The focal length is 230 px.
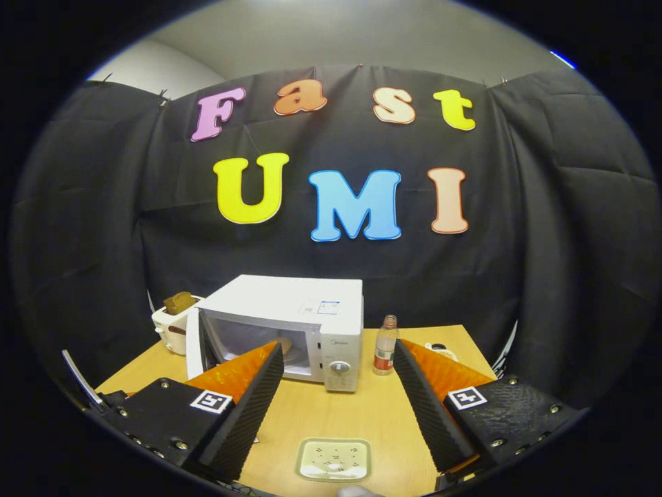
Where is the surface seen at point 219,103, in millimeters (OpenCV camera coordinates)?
(-541, -793, 742)

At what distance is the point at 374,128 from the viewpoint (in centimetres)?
74.9

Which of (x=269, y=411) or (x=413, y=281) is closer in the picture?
(x=269, y=411)

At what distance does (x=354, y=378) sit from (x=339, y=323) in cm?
16.9

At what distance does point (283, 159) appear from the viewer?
0.789 m

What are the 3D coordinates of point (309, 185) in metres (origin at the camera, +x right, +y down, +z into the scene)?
(-0.080, -0.271, 0.805)

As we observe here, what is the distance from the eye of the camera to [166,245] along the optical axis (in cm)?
80.1

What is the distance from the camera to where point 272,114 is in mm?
760

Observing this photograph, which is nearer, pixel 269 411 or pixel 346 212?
pixel 269 411

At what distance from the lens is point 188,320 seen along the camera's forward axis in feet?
1.415

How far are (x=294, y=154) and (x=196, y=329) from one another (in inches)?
29.63

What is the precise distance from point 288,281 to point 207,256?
47.1 cm

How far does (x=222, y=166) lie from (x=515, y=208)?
4.227 ft

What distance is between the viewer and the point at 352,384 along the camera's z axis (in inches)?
16.71

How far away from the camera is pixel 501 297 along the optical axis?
76.7 centimetres

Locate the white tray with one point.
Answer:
(334, 460)

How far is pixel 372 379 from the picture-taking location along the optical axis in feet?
1.616
